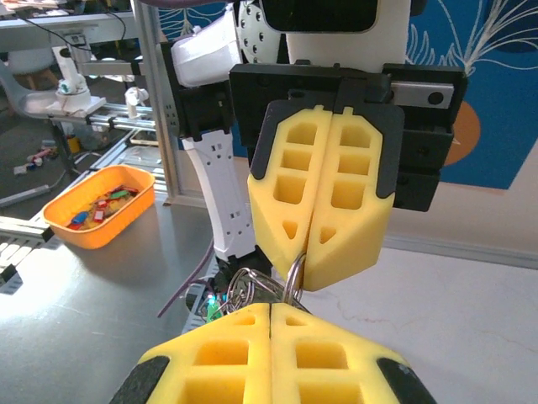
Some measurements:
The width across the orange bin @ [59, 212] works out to 24.8 centimetres.
